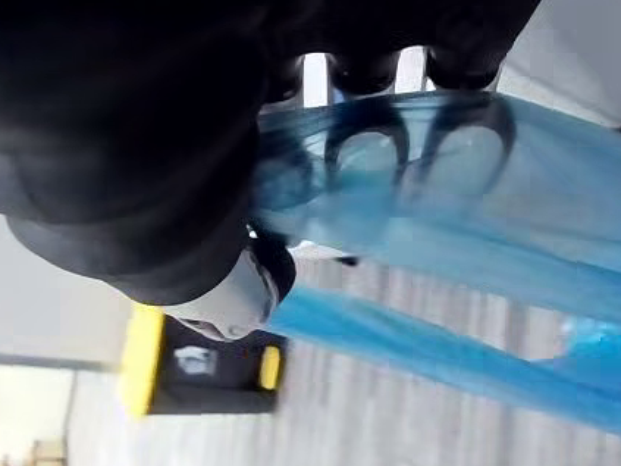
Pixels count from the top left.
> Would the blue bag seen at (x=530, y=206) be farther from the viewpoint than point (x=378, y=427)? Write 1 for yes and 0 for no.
0
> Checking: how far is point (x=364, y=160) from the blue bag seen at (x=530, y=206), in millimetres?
Best guess: 37 millimetres.
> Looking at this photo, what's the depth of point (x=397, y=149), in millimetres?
98 millimetres or so.
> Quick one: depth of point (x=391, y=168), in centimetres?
I'd say 9.8 centimetres.
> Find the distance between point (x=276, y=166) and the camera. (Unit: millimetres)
About 94 millimetres from the camera.
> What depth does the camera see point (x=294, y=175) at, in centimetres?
Depth: 9.5 centimetres.
